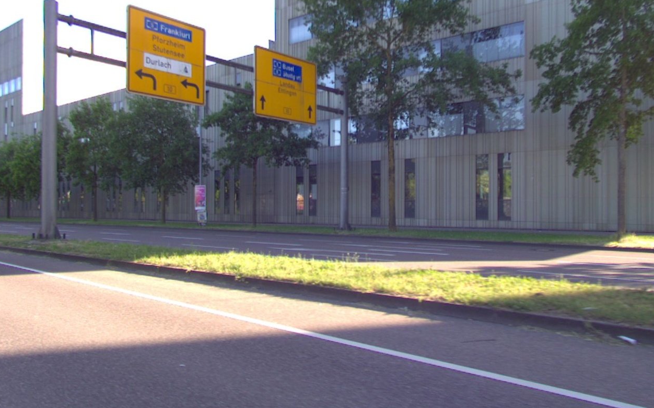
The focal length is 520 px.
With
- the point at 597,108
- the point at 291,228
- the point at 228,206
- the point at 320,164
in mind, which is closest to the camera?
the point at 597,108

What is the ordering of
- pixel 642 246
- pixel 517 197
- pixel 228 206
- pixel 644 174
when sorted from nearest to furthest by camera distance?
pixel 642 246, pixel 644 174, pixel 517 197, pixel 228 206

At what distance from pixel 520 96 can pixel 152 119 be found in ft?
83.0

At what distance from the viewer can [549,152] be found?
2699cm

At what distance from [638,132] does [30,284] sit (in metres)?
21.9

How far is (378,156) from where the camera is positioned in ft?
112

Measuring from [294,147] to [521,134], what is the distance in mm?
12848

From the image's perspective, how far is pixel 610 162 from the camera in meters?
25.1

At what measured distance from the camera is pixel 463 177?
98.8ft

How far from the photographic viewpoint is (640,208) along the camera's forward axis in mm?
24297

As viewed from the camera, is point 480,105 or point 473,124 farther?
point 473,124

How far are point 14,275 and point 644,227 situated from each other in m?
25.2

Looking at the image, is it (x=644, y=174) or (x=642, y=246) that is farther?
(x=644, y=174)

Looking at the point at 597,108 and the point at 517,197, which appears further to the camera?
the point at 517,197

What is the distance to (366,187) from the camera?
114 feet

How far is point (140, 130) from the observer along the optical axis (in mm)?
38373

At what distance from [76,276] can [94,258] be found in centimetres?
182

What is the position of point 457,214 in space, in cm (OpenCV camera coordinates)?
(765, 58, 3039)

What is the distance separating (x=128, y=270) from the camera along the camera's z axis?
11249 millimetres

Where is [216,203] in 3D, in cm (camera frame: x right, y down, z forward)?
(-951, -7, 4522)

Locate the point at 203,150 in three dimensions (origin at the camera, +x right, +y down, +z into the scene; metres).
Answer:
(-8.93, -3.79, 38.03)

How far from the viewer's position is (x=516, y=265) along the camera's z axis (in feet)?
39.0

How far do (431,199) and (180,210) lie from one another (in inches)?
1022
